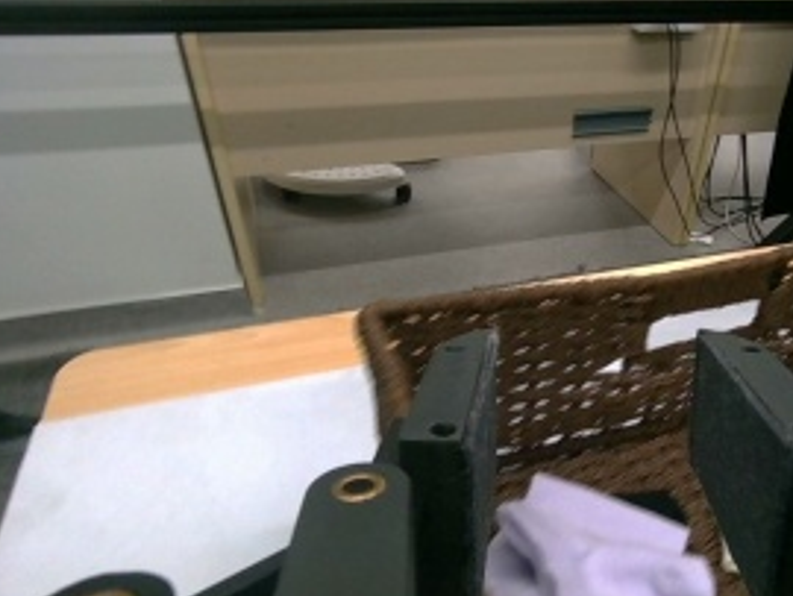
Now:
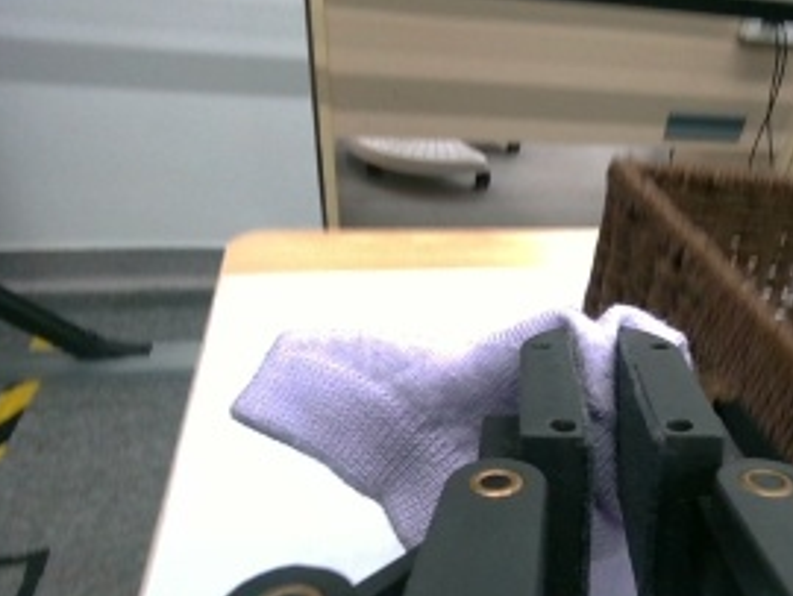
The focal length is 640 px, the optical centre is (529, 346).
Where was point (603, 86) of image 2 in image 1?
[503, 95]
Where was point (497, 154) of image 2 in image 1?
[417, 165]
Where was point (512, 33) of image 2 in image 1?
[401, 53]
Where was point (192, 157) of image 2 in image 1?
[85, 215]
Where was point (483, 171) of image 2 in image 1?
[403, 184]
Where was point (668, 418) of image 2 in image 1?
on the gripper
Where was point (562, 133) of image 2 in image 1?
[468, 145]
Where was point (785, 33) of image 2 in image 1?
[676, 25]
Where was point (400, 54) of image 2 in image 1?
[288, 87]
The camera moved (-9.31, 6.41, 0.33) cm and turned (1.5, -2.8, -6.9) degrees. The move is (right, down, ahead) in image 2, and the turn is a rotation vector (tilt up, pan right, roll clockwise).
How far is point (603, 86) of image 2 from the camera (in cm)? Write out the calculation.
In image 1: (503, 95)
Lens distortion: small
Without the rotation = (503, 95) rotated by (-1.5, 2.8, 6.9) degrees = (563, 115)
Shift in x = 563 - 603 = -40 px
Pixels from centre = 563 - 529 = 34 px
Depth = (focal length × move right - pixels from centre × move ahead) / shift = (640 × (-9.31) - 34 × 0.33) / (-40) = (-5958.4 - 11.22) / (-40) = -5969.62 / (-40) = 149.2 cm
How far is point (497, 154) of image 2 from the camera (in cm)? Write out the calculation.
In image 1: (417, 165)
Lens distortion: small
Without the rotation = (417, 165) rotated by (-1.5, 2.8, 6.9) degrees = (471, 174)
Shift in x = 471 - 497 = -26 px
Pixels from centre = 471 - 529 = -58 px
Depth = (focal length × move right - pixels from centre × move ahead) / shift = (640 × (-9.31) - (-58) × 0.33) / (-26) = (-5958.4 - (-19.14)) / (-26) = -5939.26 / (-26) = 228.4 cm
